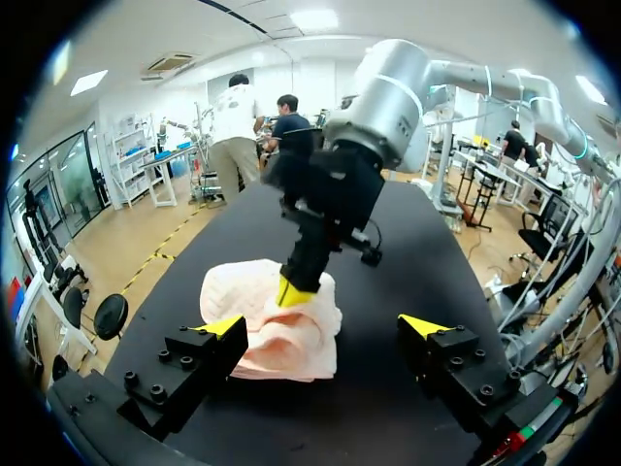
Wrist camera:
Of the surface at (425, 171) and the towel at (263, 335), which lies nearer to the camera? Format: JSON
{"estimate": "towel at (263, 335)"}

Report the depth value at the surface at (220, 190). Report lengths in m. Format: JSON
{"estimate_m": 2.267}

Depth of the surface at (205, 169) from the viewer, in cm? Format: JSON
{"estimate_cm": 233.5}

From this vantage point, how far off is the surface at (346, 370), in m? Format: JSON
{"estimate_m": 0.230}

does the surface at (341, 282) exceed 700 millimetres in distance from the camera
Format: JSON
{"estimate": false}

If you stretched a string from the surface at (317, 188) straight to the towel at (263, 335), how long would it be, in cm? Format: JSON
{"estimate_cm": 17.0}

